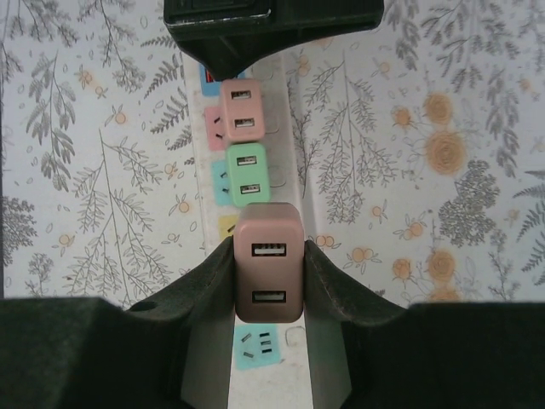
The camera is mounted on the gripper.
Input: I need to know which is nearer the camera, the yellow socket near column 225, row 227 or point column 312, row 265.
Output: point column 312, row 265
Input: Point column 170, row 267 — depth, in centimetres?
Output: 27.7 centimetres
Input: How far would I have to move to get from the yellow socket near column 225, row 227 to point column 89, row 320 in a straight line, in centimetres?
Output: 22.1 centimetres
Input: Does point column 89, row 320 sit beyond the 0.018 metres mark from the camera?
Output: yes
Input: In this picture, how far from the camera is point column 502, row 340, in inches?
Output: 1.3 inches
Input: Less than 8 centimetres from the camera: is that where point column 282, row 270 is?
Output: no
